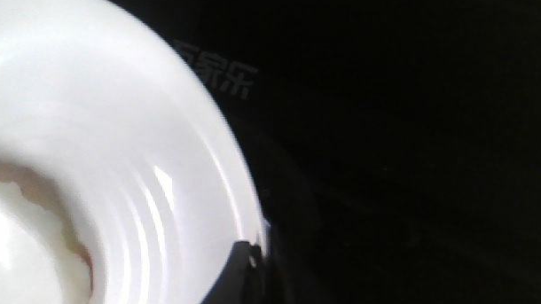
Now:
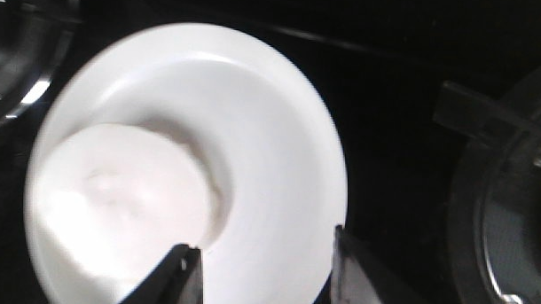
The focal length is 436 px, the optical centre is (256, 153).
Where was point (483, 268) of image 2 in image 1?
out of view
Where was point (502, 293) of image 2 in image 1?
out of view
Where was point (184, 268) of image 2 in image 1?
on the gripper
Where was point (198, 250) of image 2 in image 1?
on the gripper
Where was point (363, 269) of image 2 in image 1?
on the gripper
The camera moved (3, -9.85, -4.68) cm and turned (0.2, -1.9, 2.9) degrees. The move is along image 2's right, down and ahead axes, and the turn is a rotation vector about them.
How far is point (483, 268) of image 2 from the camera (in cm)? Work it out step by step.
Match in image 1: out of view, so can't triangulate
Estimated depth ≈ 19.6 cm
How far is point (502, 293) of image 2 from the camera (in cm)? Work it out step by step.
Match in image 1: out of view, so can't triangulate
Estimated depth ≈ 19.3 cm
